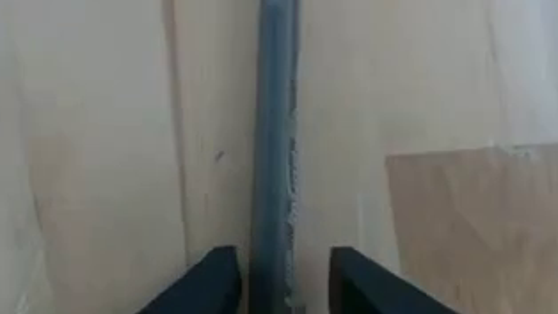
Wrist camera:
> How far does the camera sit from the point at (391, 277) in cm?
8.0
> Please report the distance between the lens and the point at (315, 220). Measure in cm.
8.8
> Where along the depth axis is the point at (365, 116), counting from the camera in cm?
9.2
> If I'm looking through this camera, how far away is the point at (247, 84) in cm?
8.7
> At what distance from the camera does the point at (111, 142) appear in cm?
7.8
